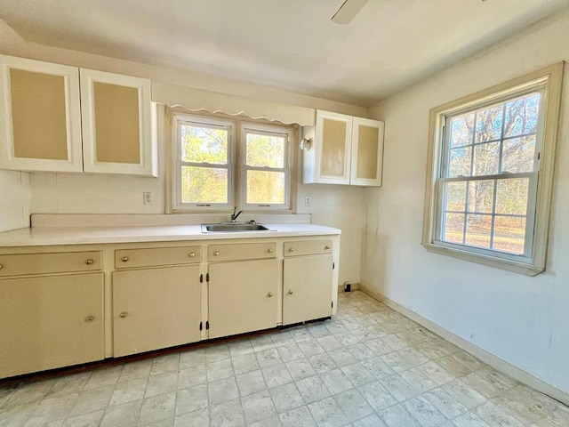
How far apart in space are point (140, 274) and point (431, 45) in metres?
2.76

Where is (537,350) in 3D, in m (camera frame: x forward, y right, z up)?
(1.51, 1.65, -0.89)

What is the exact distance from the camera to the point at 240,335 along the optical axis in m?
2.07

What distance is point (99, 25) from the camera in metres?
1.63

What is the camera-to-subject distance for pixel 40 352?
1.51 metres

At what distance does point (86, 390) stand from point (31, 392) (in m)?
0.31

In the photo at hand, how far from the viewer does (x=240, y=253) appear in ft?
6.40

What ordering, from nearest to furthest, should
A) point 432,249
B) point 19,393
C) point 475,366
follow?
point 19,393 < point 475,366 < point 432,249

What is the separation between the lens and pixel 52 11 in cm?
150

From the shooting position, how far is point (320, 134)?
2.45m

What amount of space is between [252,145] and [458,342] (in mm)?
2659

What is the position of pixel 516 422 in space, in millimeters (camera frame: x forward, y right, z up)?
(1289, 1291, -1157)

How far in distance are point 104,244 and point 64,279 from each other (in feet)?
1.05

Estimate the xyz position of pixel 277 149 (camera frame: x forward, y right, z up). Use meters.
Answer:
(2.68, -0.08, 0.74)

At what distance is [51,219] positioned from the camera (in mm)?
1930

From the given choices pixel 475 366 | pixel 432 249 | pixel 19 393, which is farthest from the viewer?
pixel 432 249

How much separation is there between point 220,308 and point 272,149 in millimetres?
1736

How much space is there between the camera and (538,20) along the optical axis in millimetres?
1477

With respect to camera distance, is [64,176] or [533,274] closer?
[533,274]

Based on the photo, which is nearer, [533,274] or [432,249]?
[533,274]

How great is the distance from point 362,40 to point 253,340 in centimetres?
255

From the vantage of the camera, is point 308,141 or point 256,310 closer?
point 256,310

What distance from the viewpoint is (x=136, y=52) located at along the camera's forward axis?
1942 millimetres
